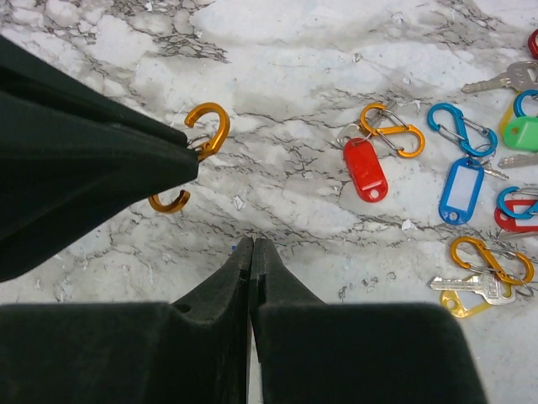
> With y pointing up, when moving the mouse from the silver key at (516,77) to the blue tag at (466,174), is the vertical offset negative or positive?
Negative.
> If one sentence says the green tag at (522,130) is not left of centre and another says the green tag at (522,130) is not right of centre, which sentence is wrong, the second or the first?
The second.
> Suppose the picture is mirrored left-to-right. Is the red tag at (366,174) then to the left or right of the blue tag at (466,174)?
Right.
> In standard pixel coordinates, does the red tag at (366,174) have a smaller x-coordinate than the silver key at (516,77)?
Yes.
